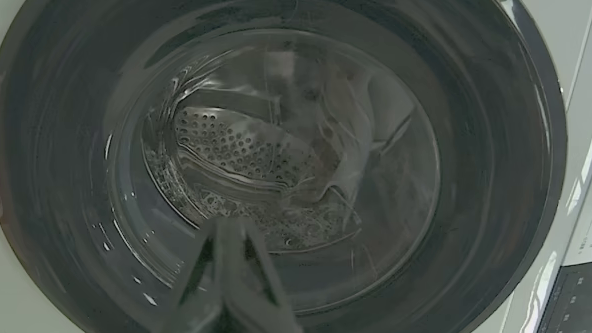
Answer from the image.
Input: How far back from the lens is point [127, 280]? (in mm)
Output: 469 millimeters
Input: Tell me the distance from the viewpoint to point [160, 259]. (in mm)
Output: 493 millimeters
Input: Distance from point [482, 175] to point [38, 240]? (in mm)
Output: 392 millimeters
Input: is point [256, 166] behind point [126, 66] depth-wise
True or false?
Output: True
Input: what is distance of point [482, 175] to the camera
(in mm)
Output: 415 millimeters
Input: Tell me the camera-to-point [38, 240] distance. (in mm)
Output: 416 millimeters
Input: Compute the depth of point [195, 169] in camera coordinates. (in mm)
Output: 483 millimeters
